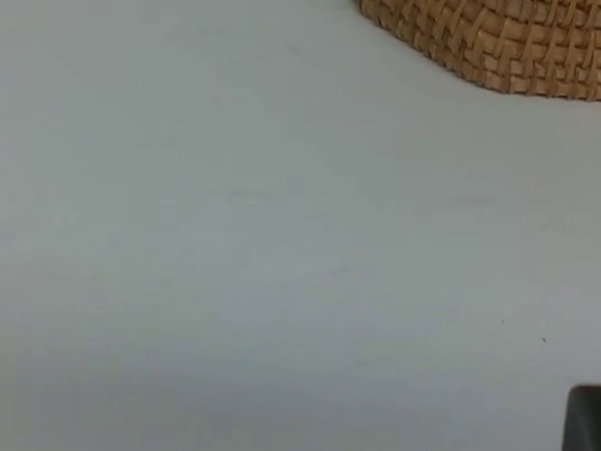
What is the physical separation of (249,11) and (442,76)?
0.068 metres

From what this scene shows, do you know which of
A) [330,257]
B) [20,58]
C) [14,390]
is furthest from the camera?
[20,58]

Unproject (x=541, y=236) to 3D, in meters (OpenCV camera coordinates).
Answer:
(0.069, 0.003, 0.291)

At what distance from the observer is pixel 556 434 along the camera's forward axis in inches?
9.64

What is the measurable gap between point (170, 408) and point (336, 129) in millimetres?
111

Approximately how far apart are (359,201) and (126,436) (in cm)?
9.8

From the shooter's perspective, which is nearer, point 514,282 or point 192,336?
point 192,336

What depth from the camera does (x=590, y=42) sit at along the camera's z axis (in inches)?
12.48

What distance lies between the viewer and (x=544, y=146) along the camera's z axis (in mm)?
318

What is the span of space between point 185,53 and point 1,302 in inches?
4.33

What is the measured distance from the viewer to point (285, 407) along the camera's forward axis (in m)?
0.239

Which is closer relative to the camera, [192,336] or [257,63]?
[192,336]

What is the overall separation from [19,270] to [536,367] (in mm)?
131

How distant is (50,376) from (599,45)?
19.5cm

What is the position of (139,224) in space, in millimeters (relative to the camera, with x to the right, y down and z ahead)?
(-42, 0, 269)

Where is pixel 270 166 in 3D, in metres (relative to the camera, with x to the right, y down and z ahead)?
(-0.009, -0.017, 0.292)

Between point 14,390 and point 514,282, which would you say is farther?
point 514,282

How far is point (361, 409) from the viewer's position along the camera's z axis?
0.241 m

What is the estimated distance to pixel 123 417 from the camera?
230 mm

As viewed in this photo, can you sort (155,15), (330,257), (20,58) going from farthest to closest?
(155,15), (20,58), (330,257)

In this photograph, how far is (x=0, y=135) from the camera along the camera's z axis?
0.283 meters

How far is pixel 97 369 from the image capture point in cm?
23.8

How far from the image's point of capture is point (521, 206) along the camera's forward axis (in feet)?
0.975
